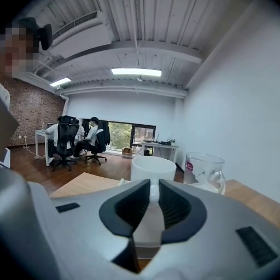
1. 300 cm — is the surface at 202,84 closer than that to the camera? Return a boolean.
True
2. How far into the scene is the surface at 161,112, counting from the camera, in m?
3.199
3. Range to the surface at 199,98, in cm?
153.0
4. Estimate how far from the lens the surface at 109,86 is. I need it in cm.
290.4
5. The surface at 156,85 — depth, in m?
2.520
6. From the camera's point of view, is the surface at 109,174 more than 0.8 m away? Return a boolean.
True
